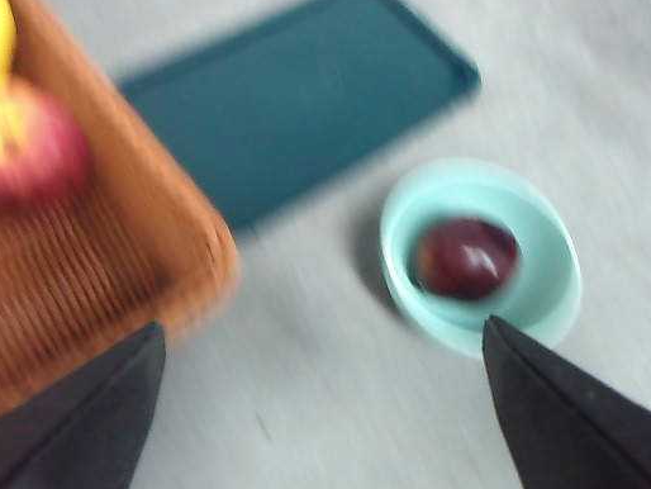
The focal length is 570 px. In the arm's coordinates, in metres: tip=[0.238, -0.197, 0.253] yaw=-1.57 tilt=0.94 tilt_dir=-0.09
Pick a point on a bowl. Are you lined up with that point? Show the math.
Bowl: pixel (540, 298)
Spot straight below the gripper: (280, 483)
Offset right in the image ≈ 0.152 m
Offset up in the image ≈ 0.099 m
Image right, in the arm's axes = (cos(yaw), sin(yaw)) = (cos(-1.57), sin(-1.57)) = (0.001, -1.000)
Image up, in the arm's axes = (-sin(yaw), cos(yaw)) = (1.000, 0.001)
Move = offset right · image right + offset up · image up = 0.152 · (0.001, -1.000) + 0.099 · (1.000, 0.001) = (0.099, -0.152) m
New position = tip + move = (0.238, -0.197) + (0.099, -0.152) = (0.337, -0.349) m
Distance to move = √(0.099² + (-0.152)²) = 0.181 m
Lined up (within 0.02 m)? 0.181 ≥ 0.02, so no
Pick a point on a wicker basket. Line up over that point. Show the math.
Wicker basket: pixel (25, 294)
Spot straight below the gripper: (280, 483)
Offset right in the image ≈ -0.153 m
Offset up in the image ≈ 0.095 m
Image right, in the arm's axes = (cos(yaw), sin(yaw)) = (cos(-1.57), sin(-1.57)) = (0.001, -1.000)
Image up, in the arm's axes = (-sin(yaw), cos(yaw)) = (1.000, 0.001)
Move = offset right · image right + offset up · image up = -0.153 · (0.001, -1.000) + 0.095 · (1.000, 0.001) = (0.095, 0.153) m
New position = tip + move = (0.238, -0.197) + (0.095, 0.153) = (0.333, -0.044) m
Distance to move = √(0.095² + 0.153²) = 0.180 m
Lined up to begin with (within 0.02 m)? 0.180 ≥ 0.02, so no
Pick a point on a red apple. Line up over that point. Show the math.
Red apple: pixel (22, 155)
Spot straight below the gripper: (280, 483)
Offset right in the image ≈ -0.148 m
Offset up in the image ≈ 0.147 m
Image right, in the arm's axes = (cos(yaw), sin(yaw)) = (cos(-1.57), sin(-1.57)) = (0.001, -1.000)
Image up, in the arm's axes = (-sin(yaw), cos(yaw)) = (1.000, 0.001)
Move = offset right · image right + offset up · image up = -0.148 · (0.001, -1.000) + 0.147 · (1.000, 0.001) = (0.147, 0.148) m
New position = tip + move = (0.238, -0.197) + (0.147, 0.148) = (0.385, -0.049) m
Distance to move = √(0.147² + 0.148²) = 0.209 m
Lined up to begin with (within 0.02 m)? 0.209 ≥ 0.02, so no
